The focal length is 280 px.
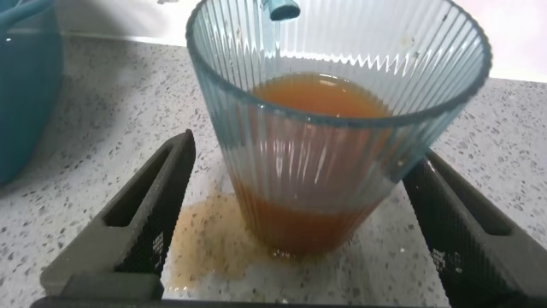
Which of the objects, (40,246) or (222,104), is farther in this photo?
(40,246)

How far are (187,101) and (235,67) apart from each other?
0.389ft

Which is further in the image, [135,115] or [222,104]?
[135,115]

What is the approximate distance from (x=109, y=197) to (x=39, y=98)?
76 mm

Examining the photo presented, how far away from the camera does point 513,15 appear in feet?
0.671

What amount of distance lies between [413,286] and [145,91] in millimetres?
224

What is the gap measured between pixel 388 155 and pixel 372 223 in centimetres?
9.9

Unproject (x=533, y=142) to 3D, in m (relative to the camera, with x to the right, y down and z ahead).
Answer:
(0.186, -0.010, 0.195)

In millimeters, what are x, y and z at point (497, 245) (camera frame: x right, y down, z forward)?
(59, 23, 71)

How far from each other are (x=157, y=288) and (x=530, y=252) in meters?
0.092

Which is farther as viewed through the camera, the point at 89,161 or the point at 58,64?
the point at 58,64

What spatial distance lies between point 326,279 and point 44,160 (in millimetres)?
189

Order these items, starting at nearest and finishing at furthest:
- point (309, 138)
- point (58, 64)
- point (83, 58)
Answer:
point (309, 138), point (58, 64), point (83, 58)

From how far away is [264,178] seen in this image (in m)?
0.085

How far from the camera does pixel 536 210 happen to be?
0.163 m

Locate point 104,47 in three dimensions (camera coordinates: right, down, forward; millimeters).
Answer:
(-158, -104, 260)

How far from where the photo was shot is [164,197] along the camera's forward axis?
9.1 centimetres

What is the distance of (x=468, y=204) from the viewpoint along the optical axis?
0.085 meters

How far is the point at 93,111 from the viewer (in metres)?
0.207

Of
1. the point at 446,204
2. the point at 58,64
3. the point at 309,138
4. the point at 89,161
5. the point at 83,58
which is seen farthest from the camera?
the point at 83,58

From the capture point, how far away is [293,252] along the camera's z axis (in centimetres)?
14.0

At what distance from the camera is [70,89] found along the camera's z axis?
0.222 metres

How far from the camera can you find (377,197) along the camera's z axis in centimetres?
9.3
